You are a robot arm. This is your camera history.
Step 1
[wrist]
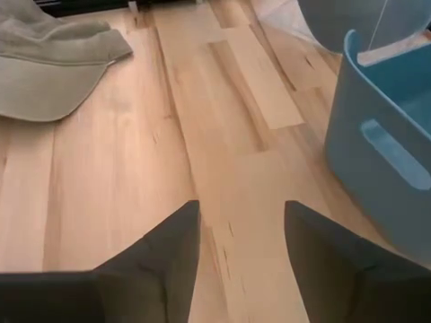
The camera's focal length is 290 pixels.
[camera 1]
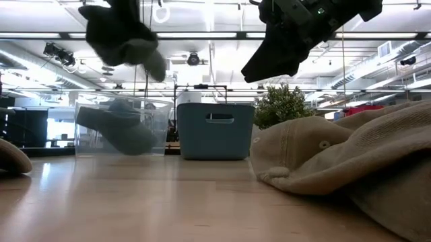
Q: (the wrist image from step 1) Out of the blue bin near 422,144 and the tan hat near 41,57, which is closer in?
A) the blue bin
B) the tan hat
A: A)
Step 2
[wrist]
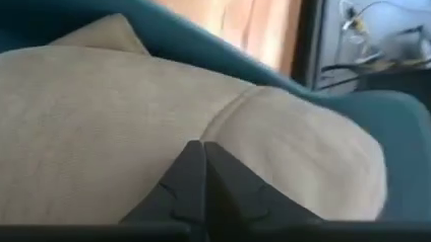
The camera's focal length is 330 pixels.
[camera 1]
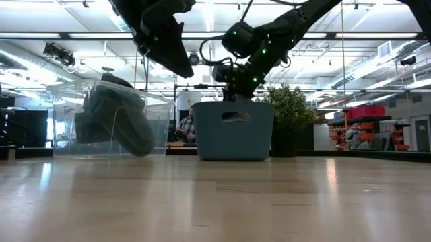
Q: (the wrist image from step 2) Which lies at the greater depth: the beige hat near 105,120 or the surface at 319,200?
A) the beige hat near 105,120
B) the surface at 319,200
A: B)
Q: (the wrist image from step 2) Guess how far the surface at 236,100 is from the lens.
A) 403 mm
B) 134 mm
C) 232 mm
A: B)
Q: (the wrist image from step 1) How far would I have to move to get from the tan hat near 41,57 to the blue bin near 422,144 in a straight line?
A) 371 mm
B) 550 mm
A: A)
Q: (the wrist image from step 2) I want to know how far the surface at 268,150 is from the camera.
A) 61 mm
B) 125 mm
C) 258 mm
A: B)
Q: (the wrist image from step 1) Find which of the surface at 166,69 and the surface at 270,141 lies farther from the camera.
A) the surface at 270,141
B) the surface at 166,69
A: B)
